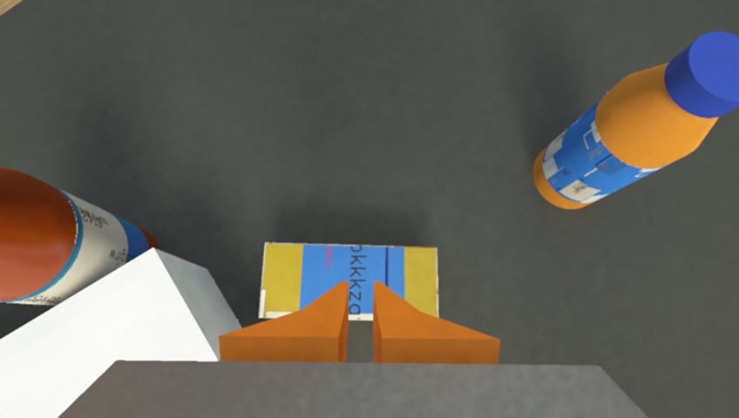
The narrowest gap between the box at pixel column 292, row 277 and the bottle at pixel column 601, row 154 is 9 centimeters.
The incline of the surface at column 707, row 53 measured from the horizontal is 0 deg.
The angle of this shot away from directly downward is 15 deg.
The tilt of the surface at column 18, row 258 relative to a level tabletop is 67 deg.
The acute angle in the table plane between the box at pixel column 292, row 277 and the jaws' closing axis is 0 deg.
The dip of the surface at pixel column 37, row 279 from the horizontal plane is 90 deg.
